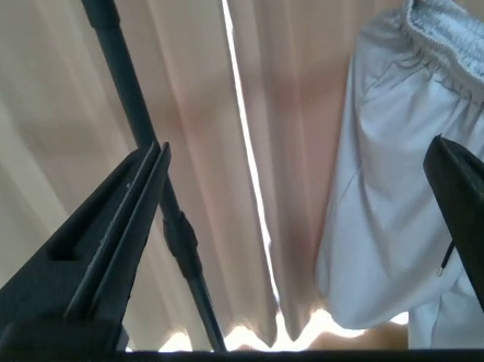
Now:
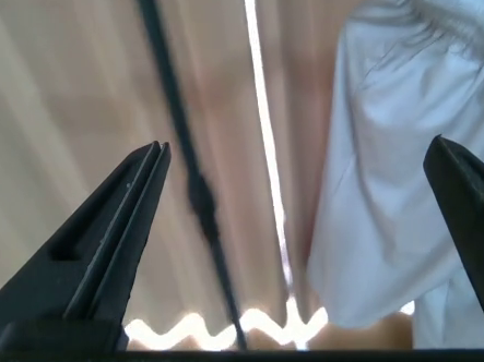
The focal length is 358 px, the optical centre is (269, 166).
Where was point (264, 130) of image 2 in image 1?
[247, 149]
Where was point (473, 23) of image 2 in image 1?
[450, 56]
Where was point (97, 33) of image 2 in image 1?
[71, 58]
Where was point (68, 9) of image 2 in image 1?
[39, 34]
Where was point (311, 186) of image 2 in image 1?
[296, 203]
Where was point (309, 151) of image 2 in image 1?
[293, 168]
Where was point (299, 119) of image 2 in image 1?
[283, 137]
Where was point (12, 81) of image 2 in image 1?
out of view
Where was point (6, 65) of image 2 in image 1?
out of view
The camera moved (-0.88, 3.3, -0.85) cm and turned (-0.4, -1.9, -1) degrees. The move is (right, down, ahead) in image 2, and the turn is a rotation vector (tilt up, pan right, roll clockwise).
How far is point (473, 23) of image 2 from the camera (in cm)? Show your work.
In image 1: (450, 56)
Lens distortion: small
Without the rotation = (450, 56) rotated by (0.4, 1.9, 1) degrees = (468, 55)
Parallax in y = 55 - 23 = 32 px
Pixels from centre = 55 - 166 = -111 px
Depth = (focal length * move down - pixels from centre * move ahead) / parallax = (358 * 3.3 - (-111) * (-0.85)) / 32 = (1181.4 - 94.35) / 32 = 1087.05 / 32 = 34.0 cm
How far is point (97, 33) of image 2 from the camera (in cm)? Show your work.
In image 1: (71, 58)
Lens distortion: small
Without the rotation = (71, 58) rotated by (0.4, 1.9, 1) degrees = (88, 54)
Parallax in y = 54 - 33 = 21 px
Pixels from centre = 54 - 166 = -112 px
Depth = (focal length * move down - pixels from centre * move ahead) / parallax = (358 * 3.3 - (-112) * (-0.85)) / 21 = (1181.4 - 95.2) / 21 = 1086.2 / 21 = 51.7 cm
